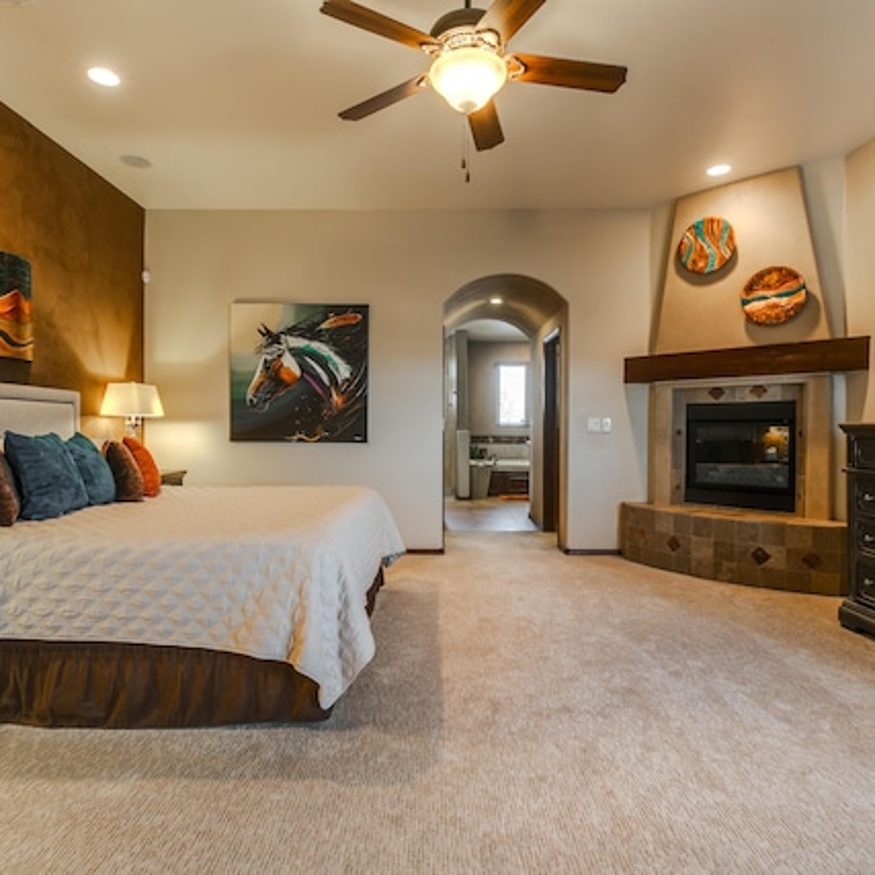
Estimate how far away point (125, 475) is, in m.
2.951
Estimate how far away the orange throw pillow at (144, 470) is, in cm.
324.0
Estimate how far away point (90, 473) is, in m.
2.830
